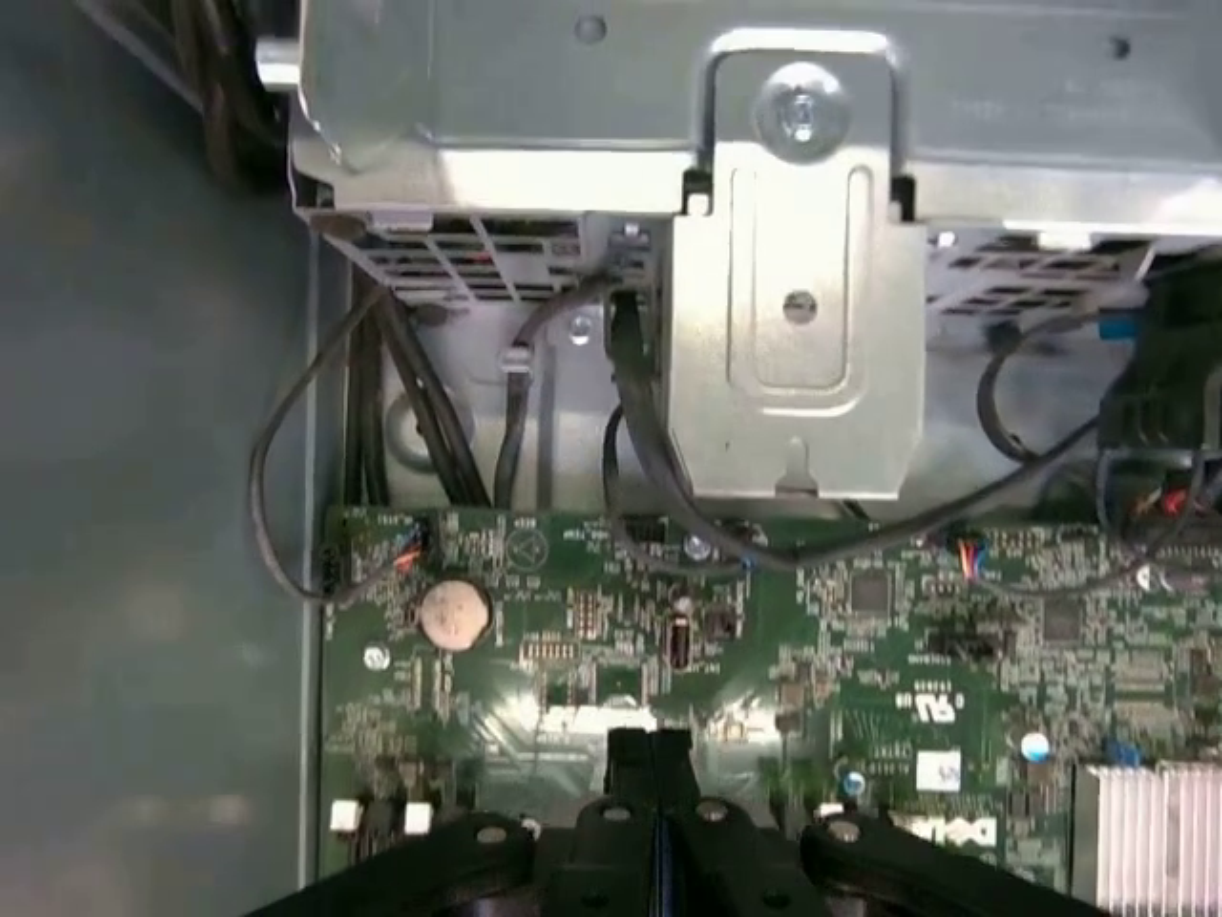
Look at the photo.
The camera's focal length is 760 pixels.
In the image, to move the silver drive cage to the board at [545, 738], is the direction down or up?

down

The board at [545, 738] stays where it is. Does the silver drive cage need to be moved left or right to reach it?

left

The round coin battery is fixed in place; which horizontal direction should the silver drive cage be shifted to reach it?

left

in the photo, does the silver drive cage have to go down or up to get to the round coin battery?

down

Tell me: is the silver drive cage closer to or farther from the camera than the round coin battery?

closer

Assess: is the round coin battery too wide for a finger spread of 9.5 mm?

yep

